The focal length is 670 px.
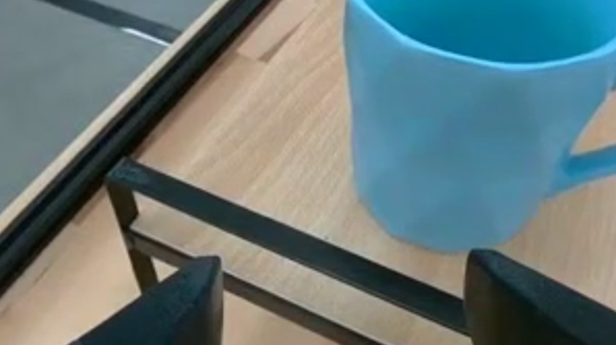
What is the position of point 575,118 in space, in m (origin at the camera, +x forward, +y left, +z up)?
(0.198, -0.077, 0.016)

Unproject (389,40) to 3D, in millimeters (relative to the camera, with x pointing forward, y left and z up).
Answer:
(186, -22, 37)

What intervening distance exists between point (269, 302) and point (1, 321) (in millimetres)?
224

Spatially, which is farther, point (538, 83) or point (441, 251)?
point (441, 251)

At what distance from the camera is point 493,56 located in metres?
0.25

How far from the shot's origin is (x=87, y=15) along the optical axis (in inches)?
76.19

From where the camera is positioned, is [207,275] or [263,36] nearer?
[207,275]

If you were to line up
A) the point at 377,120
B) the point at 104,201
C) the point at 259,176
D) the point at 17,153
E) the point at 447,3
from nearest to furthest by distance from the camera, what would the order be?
the point at 377,120, the point at 447,3, the point at 259,176, the point at 104,201, the point at 17,153

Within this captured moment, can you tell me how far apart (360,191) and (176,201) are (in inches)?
2.87

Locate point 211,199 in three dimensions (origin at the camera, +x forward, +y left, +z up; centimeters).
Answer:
(22.9, 3.3, -0.9)

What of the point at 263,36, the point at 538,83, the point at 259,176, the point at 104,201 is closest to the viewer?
the point at 538,83

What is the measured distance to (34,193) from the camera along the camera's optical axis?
43.9cm

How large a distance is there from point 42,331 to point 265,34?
306 millimetres

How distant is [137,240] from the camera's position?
10.33 inches

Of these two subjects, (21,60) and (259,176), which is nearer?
(259,176)

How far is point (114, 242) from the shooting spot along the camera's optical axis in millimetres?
428

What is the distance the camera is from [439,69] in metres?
0.18

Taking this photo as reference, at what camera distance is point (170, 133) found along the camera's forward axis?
49.4 cm

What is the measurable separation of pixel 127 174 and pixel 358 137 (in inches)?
3.26

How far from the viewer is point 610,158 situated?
0.753ft

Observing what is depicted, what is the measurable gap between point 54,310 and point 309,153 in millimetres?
207

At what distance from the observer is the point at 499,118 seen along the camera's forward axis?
7.46 inches

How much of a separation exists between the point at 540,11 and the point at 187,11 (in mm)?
1834
